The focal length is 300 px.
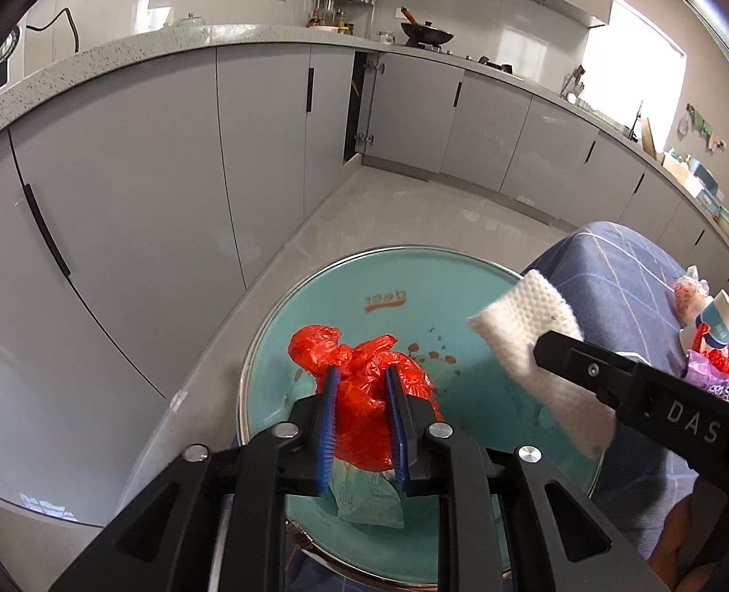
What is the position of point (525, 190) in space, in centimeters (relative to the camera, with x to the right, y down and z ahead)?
(94.9, -62.8, 147.7)

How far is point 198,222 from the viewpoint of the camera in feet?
1.724

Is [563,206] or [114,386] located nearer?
[114,386]

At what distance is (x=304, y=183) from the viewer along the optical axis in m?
0.973

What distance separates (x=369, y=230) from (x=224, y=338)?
0.745 metres

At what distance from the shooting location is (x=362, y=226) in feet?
4.083

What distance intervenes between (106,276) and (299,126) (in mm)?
688

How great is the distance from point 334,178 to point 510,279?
1.202 metres

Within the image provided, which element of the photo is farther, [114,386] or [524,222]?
[524,222]

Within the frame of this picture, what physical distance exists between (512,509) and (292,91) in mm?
876

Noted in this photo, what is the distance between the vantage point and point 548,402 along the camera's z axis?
0.114 meters

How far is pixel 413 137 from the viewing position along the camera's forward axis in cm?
148.1

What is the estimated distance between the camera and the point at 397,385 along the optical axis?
10.3cm

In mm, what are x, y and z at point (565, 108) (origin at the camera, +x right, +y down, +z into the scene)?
(1057, -989, 1041)

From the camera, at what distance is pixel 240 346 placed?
29.90 inches

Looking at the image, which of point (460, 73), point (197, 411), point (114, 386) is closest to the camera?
point (114, 386)

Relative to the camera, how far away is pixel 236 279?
75.8 cm

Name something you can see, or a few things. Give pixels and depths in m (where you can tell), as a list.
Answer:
- paper cup [718,318]
- pale green wrapper [369,499]: 0.207 m
- crumpled red plastic bag [359,370]: 0.118 m
- round teal bin [455,299]: 0.242 m
